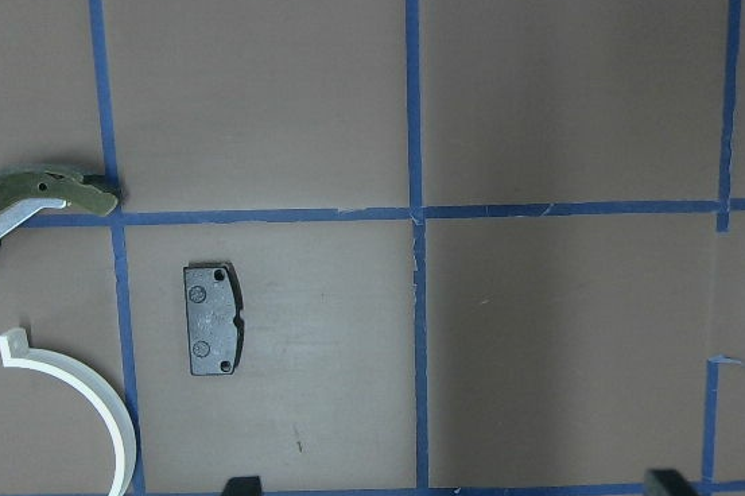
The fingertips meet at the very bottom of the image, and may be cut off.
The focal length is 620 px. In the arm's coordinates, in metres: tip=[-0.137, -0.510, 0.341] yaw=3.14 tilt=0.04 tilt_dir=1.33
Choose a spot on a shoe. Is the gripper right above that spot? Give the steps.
Shoe: pixel (26, 200)
Spot straight below the gripper: (419, 273)
Offset right in the picture: about -0.298 m
Offset up in the picture: about 0.063 m
Picture right, in the arm's axes = (cos(yaw), sin(yaw)) = (cos(3.14), sin(3.14)) = (-1.000, 0.002)
Picture up, in the arm's axes = (-sin(yaw), cos(yaw)) = (-0.002, -1.000)
Move = offset right * picture right + offset up * picture up = -0.298 * (-1.000, 0.002) + 0.063 * (-0.002, -1.000) = (0.298, -0.064) m
Goal = tip + move = (-0.137, -0.510) + (0.298, -0.064) = (0.161, -0.574) m
Length of the move = sqrt(0.298^2 + (-0.064)^2) = 0.305 m
Lined up (within 0.02 m)? 0.305 >= 0.02, so no
